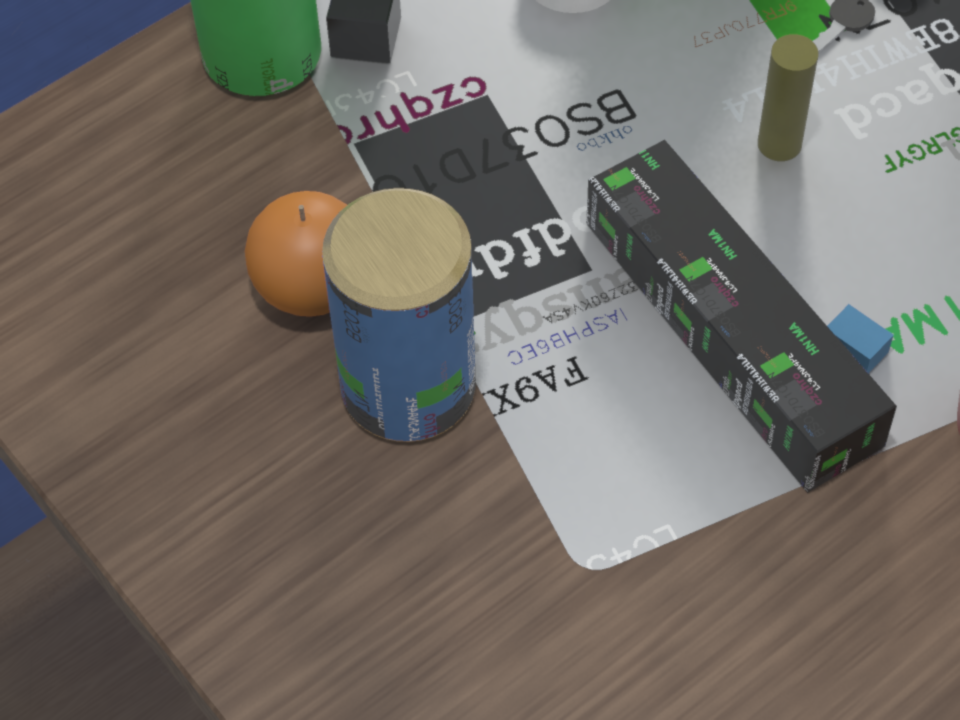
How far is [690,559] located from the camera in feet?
3.209

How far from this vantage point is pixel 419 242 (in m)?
0.928

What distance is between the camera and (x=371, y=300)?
2.998ft

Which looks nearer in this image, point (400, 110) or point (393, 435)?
point (393, 435)

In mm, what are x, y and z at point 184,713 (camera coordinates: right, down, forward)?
(-269, 322, 1915)

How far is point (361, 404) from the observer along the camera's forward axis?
3.261 ft

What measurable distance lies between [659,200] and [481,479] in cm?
16.7

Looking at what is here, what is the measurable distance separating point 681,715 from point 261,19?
1.354ft

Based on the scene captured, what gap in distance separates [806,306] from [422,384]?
0.624 ft

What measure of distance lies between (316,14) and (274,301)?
0.177m

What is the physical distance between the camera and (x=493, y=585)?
972 millimetres

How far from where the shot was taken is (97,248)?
107.9 centimetres

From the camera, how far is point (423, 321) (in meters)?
0.925

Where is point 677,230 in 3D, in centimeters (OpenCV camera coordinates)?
(9.7, -6.4, 103.1)

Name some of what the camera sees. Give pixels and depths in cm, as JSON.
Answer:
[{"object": "box", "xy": [739, 316], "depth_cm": 100.3}, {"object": "can", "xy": [402, 313], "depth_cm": 91.6}]

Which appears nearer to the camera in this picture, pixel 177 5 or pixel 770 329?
pixel 770 329

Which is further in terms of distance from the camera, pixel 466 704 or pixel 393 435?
pixel 393 435

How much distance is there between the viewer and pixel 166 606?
969 millimetres
